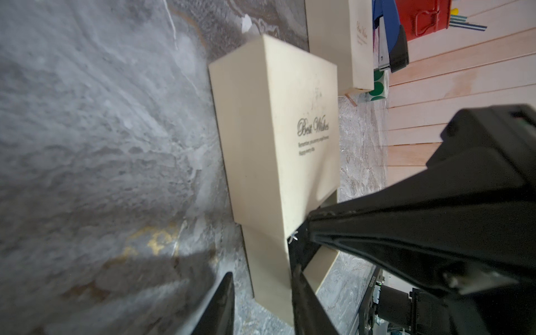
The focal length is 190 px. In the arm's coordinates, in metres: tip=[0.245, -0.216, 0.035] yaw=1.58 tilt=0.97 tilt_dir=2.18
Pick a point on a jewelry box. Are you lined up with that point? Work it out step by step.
Jewelry box: pixel (275, 139)
Going straight down, the gripper lands at: (236, 265)
Error right in the image: about -0.012 m, ignoring height (the point only appears right of the landing spot because of the viewpoint)
Error up in the image: about 0.062 m
Image right, in the arm's axes = (cos(yaw), sin(yaw)) = (cos(1.58), sin(1.58)) = (-0.009, 1.000)
Image up, in the arm's axes = (-sin(yaw), cos(yaw)) = (-1.000, -0.009)
Move = error right * image right + error up * image up = -0.012 * (-0.009, 1.000) + 0.062 * (-1.000, -0.009) = (-0.062, -0.013) m
New position = tip + move = (0.245, -0.216) + (-0.062, -0.013) = (0.183, -0.229) m
Distance to move = sqrt((-0.062)^2 + (-0.013)^2) = 0.063 m
Lined up (within 0.02 m)? 0.063 >= 0.02, so no
